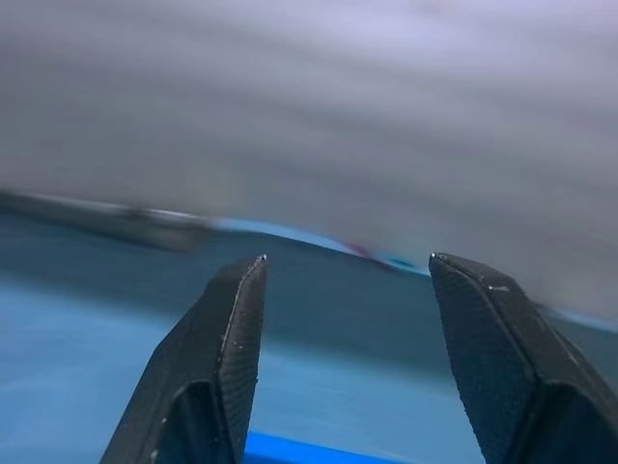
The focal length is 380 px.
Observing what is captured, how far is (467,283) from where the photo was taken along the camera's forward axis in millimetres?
83

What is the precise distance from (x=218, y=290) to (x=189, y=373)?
0.065 feet

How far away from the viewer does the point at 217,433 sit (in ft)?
0.211

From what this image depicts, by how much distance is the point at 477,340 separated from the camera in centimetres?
7.7

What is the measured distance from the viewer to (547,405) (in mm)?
60

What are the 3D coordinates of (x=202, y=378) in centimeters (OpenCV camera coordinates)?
(-1.7, 2.3, 6.1)

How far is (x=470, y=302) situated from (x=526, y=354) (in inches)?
0.74

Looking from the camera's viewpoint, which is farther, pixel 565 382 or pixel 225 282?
pixel 225 282

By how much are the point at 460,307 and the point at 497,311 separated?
0.016 m

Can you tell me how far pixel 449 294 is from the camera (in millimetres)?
93

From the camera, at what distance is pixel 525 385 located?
0.202 feet

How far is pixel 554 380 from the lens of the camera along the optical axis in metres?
0.059

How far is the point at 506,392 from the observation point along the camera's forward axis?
67 millimetres

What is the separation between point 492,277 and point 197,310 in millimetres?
62

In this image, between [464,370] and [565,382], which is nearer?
[565,382]

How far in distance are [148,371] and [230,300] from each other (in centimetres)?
1.9

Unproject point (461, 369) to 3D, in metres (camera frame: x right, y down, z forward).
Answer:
(0.034, 0.031, 0.085)

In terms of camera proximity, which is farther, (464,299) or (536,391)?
(464,299)

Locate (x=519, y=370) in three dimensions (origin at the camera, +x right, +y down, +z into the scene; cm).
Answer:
(3.5, 2.3, 6.3)

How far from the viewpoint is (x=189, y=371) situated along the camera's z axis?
2.44 inches

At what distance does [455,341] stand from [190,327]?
6.0 centimetres
